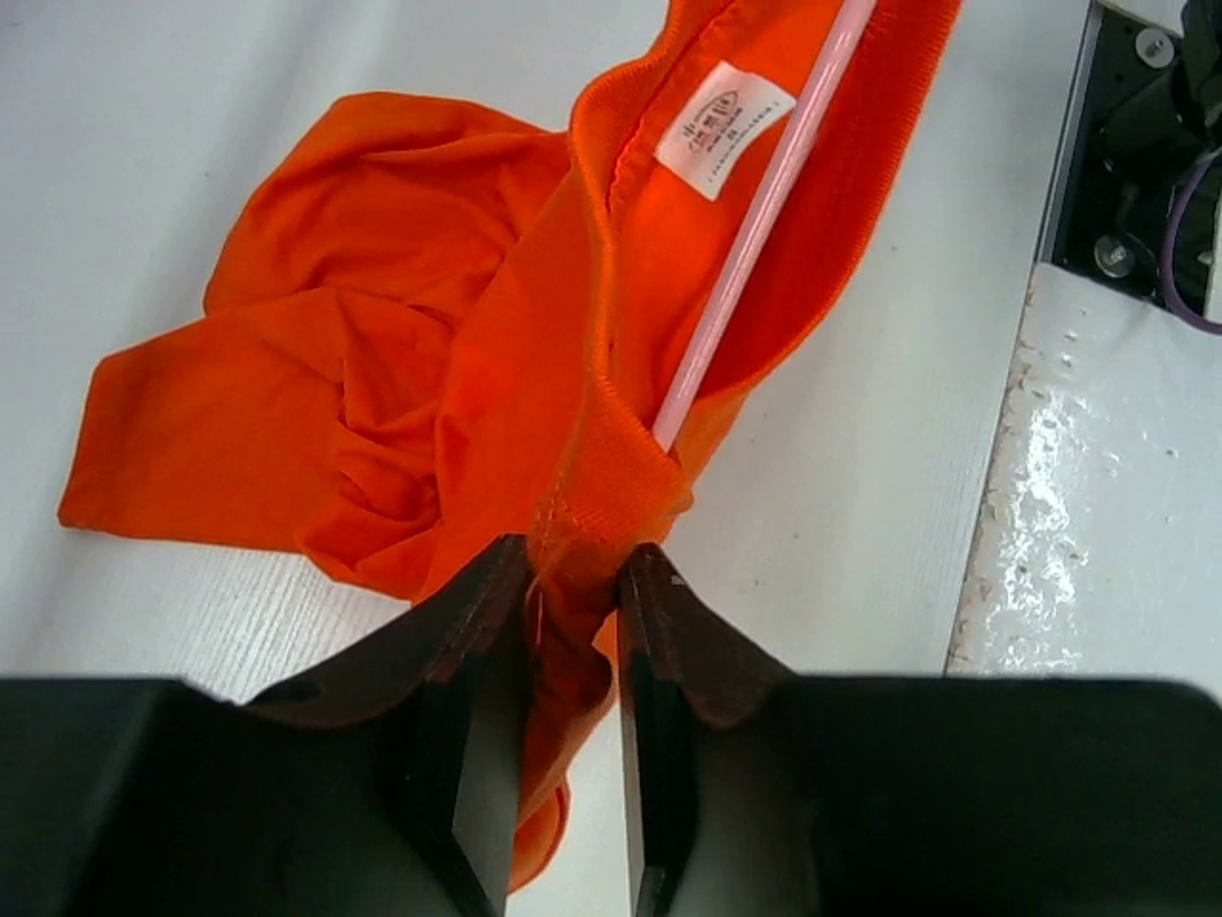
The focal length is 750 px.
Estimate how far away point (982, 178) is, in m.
0.481
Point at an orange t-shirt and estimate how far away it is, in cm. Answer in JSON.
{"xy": [426, 363], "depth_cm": 39.1}
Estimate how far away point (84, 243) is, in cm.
39.1
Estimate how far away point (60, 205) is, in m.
0.392
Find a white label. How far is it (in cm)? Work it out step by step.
Position in the image: (736, 104)
Endpoints: (690, 99), (746, 146)
Size in the image = sqrt((746 - 690)^2 + (146 - 99)^2) = 73 px
True size: about 1.5 cm
Distance = focal length * true size / size in the image = 750 * 1.5 / 73 = 15.4 cm
